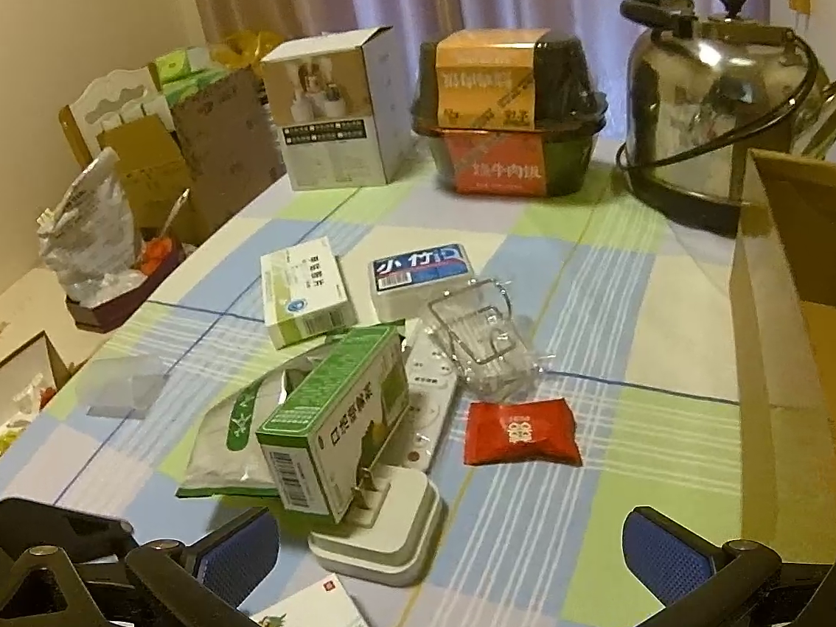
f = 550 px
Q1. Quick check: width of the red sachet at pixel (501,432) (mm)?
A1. 35 mm wide.

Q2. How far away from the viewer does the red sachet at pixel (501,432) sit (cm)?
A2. 33.2 cm or so.

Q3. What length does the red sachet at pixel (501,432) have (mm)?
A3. I'd say 67 mm.

